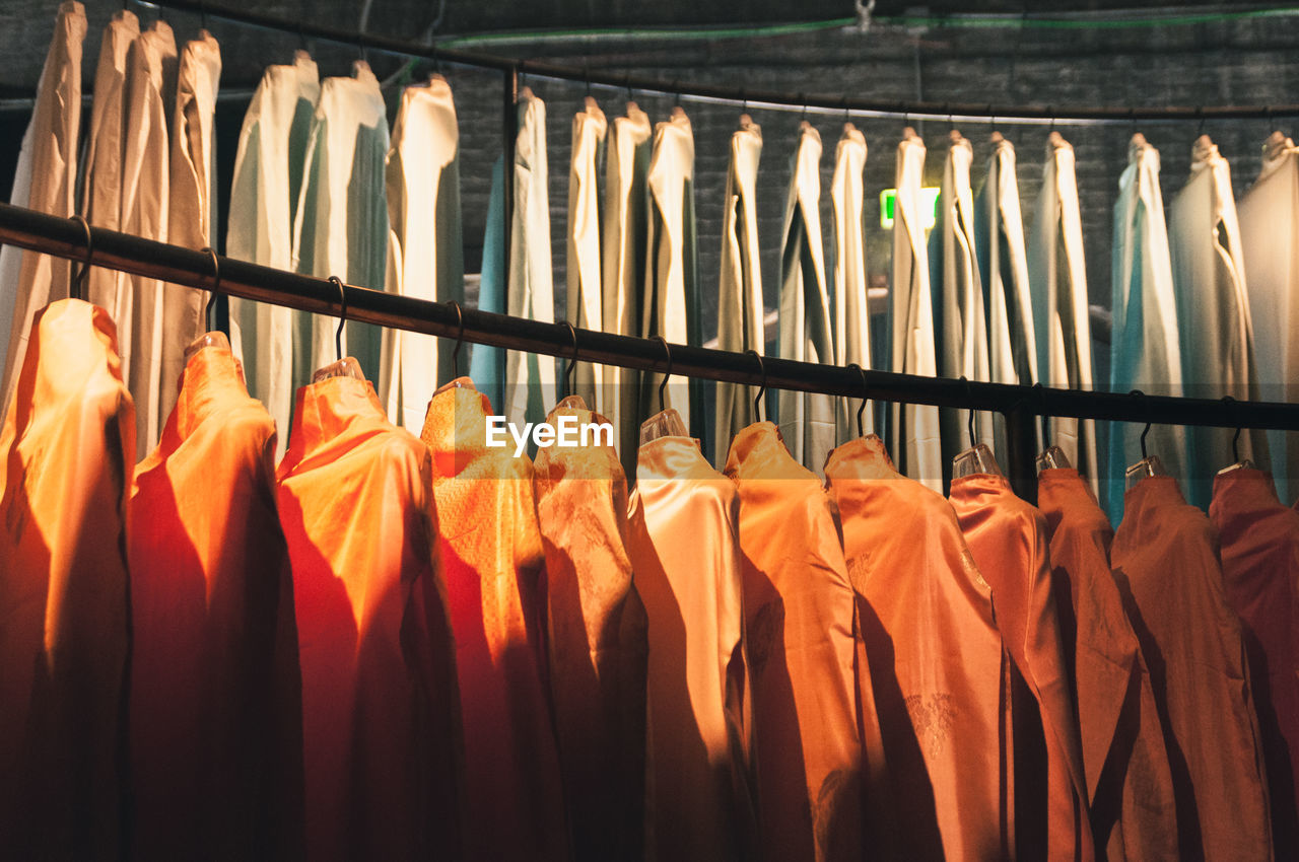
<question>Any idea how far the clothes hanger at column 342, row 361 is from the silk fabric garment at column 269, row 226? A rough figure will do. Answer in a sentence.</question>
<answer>It comes to 0.8 meters.</answer>
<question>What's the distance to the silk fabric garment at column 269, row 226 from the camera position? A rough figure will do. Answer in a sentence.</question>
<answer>The camera is 2.9 meters from the silk fabric garment at column 269, row 226.</answer>
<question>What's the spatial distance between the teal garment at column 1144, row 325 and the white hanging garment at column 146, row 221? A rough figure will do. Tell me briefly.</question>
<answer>Looks like 1.8 meters.</answer>
